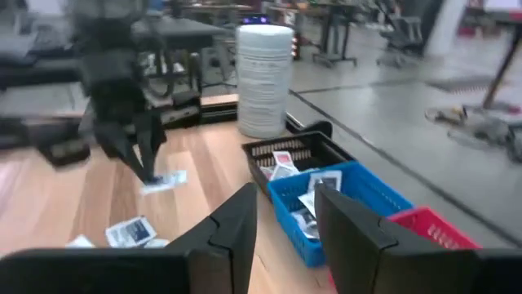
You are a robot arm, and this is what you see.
Q1. Is the small white packet seen at <131, 233> beyond where the jaws end up after a 100 millimeters advance along their pointing direction?
A1. Yes

Q2. wrist view, how much up or down to line the jaws with the small white packet seen at <131, 233>, in mm? Leave out the unit. Use signs: + is down.
A2. +165

Q3. Which way should the end effector shift to line up with the blue bin seen at <363, 187>, left or right?
A3. right

Q4. Does aligning the hand with the small white packet seen at <131, 233> involve moving right?
A4. No

